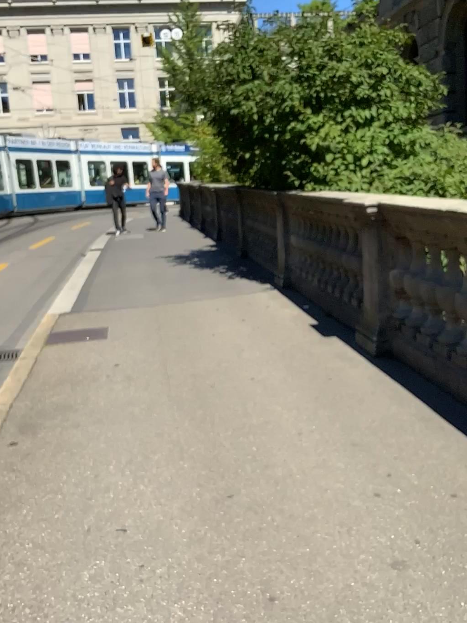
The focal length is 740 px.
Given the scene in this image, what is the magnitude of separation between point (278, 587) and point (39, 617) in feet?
2.55

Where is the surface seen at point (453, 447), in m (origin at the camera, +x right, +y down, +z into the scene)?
(1.01, 0.62, 3.38)

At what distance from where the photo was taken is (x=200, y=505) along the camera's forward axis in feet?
10.0

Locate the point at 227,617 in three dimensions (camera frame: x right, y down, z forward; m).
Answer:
(-0.02, 0.95, 2.28)

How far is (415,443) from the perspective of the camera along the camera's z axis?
3.45m

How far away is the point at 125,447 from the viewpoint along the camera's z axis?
3724 mm

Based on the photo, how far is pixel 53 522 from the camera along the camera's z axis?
9.84ft

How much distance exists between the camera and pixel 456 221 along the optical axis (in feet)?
12.3

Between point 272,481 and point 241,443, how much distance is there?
0.47 m

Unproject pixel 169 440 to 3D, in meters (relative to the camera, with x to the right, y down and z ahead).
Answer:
(-0.33, 0.66, 3.77)

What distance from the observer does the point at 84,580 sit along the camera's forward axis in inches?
101

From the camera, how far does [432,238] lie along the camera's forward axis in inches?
160

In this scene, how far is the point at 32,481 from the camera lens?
3386 millimetres

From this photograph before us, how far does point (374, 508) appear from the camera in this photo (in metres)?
2.88
